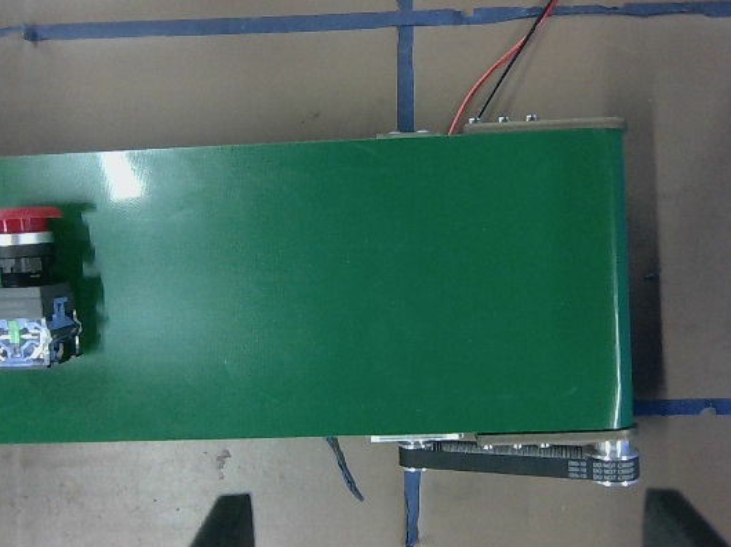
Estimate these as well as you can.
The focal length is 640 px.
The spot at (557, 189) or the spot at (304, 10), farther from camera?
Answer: The spot at (304, 10)
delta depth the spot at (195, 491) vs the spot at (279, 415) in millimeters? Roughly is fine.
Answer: 78 mm
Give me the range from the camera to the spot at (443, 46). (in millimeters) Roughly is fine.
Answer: 390 mm
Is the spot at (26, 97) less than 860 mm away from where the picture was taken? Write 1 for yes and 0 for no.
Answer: 1
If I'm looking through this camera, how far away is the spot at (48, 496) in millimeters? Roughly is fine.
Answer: 417 mm
